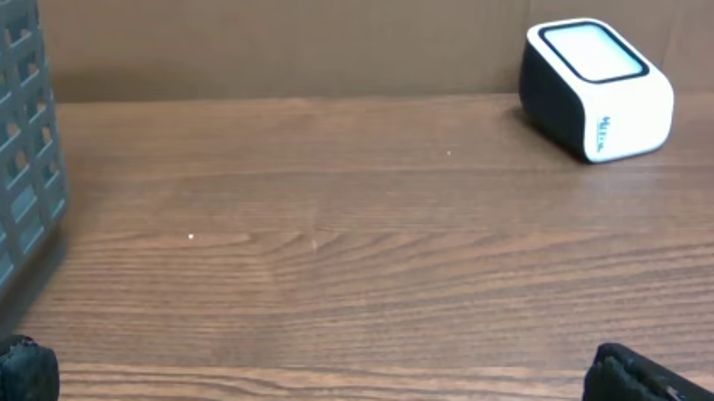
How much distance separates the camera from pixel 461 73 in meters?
0.616

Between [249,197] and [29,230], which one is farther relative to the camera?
[249,197]

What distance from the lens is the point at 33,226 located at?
0.330m

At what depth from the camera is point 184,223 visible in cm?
41.7

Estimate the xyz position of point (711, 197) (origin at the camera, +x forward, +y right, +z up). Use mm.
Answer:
(440, 269, 3)

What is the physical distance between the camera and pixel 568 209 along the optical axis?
0.429 m

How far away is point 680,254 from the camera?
1.262ft

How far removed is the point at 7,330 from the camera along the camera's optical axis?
12.79 inches

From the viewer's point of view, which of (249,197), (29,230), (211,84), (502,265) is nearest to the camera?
(29,230)

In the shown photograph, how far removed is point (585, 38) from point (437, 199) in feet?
0.707

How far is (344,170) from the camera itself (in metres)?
0.482

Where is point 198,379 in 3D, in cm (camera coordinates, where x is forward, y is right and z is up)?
(29.7, -8.6, -9.7)

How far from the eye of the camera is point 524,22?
58.3 cm

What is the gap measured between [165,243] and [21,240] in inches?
4.18

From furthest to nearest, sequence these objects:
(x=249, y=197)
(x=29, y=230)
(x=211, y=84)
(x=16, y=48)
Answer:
1. (x=211, y=84)
2. (x=249, y=197)
3. (x=29, y=230)
4. (x=16, y=48)

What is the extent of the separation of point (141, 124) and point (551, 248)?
0.417 metres

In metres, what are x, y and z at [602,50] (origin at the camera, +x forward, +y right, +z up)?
(0.497, 0.216, 0.133)

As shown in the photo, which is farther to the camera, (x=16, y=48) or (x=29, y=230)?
(x=29, y=230)

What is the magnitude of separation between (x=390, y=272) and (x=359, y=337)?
6.0 centimetres

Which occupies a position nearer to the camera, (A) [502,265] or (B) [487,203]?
(A) [502,265]

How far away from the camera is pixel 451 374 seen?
303mm

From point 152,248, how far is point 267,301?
4.14 inches

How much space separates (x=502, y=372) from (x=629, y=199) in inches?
8.27
